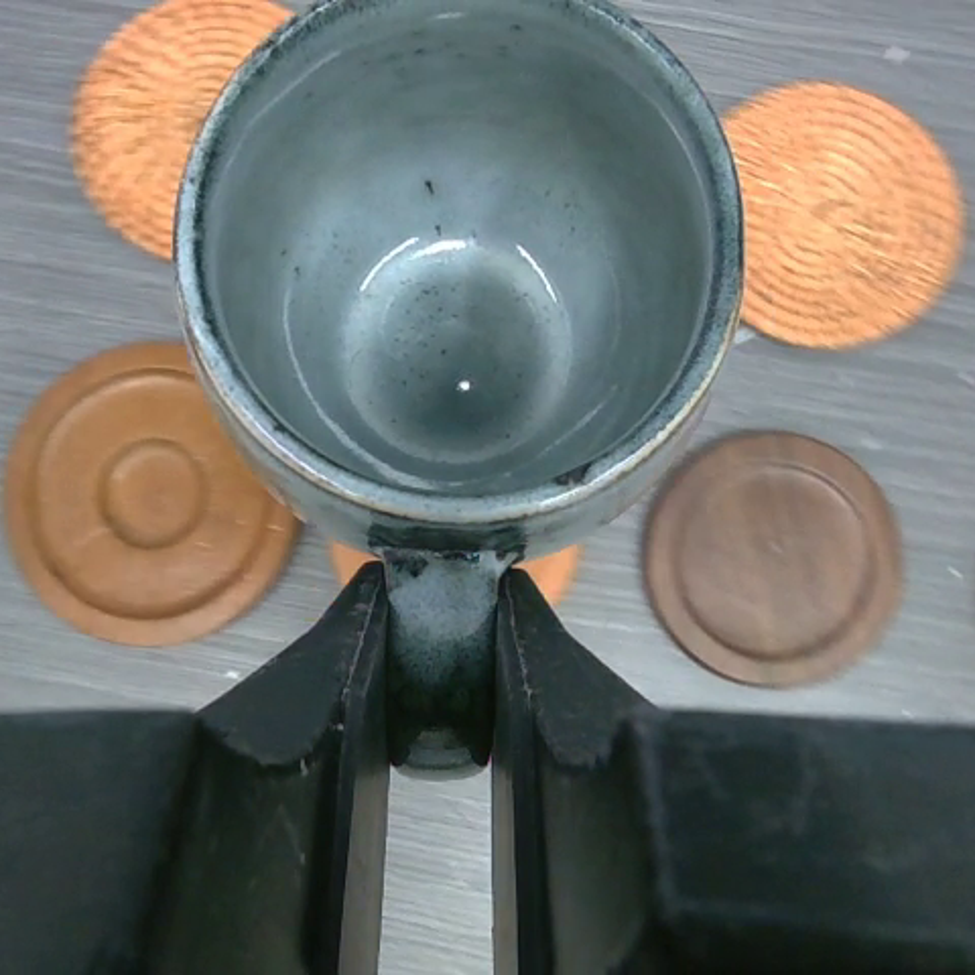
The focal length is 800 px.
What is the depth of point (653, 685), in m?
0.28
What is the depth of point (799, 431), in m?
0.29
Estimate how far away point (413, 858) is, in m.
0.28
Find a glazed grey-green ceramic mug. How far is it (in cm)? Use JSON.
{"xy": [458, 214], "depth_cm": 14.5}
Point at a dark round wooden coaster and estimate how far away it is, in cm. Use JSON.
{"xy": [774, 557], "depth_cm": 27.8}
